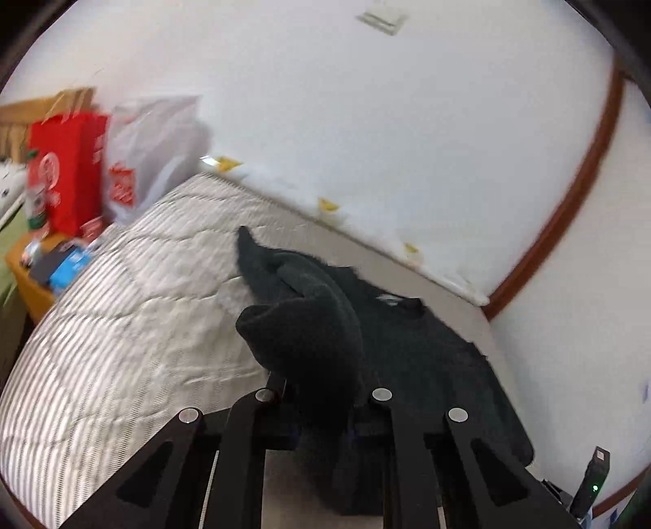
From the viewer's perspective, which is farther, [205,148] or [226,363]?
[205,148]

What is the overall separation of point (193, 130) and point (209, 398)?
20.04 inches

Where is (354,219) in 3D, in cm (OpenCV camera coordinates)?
(7.5, -13.9, 55.6)

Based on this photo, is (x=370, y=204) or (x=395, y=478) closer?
(x=395, y=478)

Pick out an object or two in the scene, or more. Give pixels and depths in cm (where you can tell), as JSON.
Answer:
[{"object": "light switch", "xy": [382, 22]}, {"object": "red shopping bag", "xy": [68, 171]}, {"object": "plain white wall", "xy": [366, 134], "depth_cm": 48.0}, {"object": "small wooden nightstand", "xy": [29, 285]}, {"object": "white shopping bag", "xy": [150, 154], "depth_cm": 36.5}, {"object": "bed", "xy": [134, 309], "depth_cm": 19.6}]

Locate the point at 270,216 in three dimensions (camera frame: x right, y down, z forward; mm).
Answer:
(-97, -123, 461)

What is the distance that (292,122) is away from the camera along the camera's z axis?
461mm

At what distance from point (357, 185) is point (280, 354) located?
1.735 ft

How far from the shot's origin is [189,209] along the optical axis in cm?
35.5

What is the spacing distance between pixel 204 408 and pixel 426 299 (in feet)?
1.603

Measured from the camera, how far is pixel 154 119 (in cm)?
32.4

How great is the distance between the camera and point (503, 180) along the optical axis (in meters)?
0.519

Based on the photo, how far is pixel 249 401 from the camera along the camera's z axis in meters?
0.075

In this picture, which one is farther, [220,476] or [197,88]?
[197,88]

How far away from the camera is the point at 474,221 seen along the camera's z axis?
1.961 feet

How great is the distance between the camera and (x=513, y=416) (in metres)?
0.296

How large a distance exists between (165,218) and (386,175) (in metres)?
0.470

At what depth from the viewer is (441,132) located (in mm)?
464
